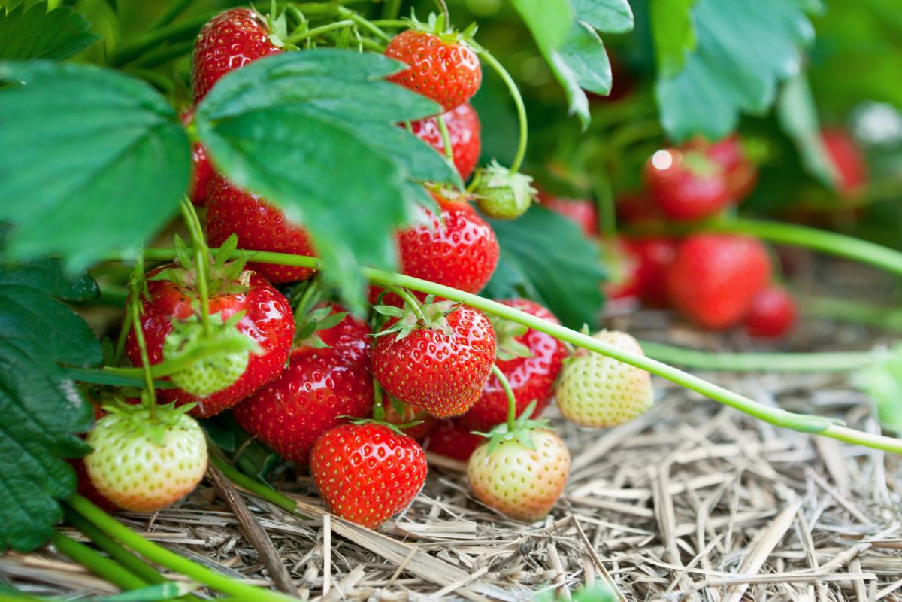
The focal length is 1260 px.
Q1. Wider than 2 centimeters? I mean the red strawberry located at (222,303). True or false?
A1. true

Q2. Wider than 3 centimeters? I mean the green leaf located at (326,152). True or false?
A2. true

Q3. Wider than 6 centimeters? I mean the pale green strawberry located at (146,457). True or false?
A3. false

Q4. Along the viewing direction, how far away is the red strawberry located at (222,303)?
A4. approx. 29.4 centimeters

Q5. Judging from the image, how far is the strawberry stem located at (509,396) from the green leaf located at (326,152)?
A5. approx. 9.9 centimeters

